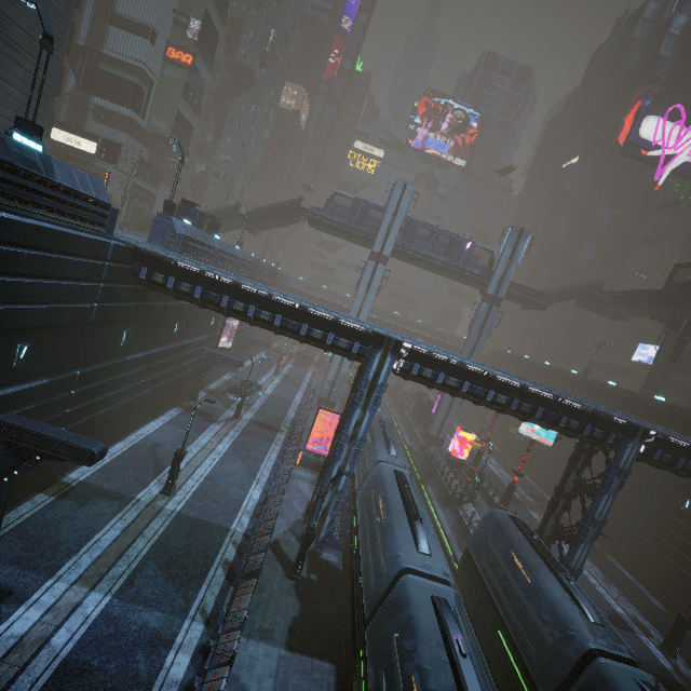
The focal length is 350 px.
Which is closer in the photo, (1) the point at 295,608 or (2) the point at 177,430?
(1) the point at 295,608

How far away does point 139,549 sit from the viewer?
583 inches

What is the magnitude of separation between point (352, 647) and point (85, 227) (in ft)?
66.4

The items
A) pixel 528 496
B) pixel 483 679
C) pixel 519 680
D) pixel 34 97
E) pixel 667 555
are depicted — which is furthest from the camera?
pixel 528 496

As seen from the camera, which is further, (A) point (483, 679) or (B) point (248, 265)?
(B) point (248, 265)

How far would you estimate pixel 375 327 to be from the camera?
17.8 m

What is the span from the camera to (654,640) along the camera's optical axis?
20.8 meters

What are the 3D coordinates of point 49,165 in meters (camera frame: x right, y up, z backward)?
(-10.01, 6.07, -11.67)

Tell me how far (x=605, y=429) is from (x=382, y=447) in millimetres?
14089

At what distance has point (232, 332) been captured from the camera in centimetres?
3709

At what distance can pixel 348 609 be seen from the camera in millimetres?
16391

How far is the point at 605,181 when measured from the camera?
72.9 metres

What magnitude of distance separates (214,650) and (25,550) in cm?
819

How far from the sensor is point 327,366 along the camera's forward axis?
66000 millimetres

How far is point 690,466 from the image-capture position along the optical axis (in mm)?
17906

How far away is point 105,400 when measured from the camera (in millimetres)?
18172

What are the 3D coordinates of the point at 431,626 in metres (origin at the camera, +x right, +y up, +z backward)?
(3.00, -9.84, -12.09)

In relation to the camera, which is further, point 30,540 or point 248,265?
point 248,265

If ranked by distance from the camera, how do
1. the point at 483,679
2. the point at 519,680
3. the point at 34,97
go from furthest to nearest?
the point at 34,97 > the point at 483,679 > the point at 519,680

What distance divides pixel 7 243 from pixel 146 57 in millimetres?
41989

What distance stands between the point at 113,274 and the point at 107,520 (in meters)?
11.1

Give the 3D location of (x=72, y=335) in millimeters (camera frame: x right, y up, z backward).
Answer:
(-11503, 433, -14578)

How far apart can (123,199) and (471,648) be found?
47389mm
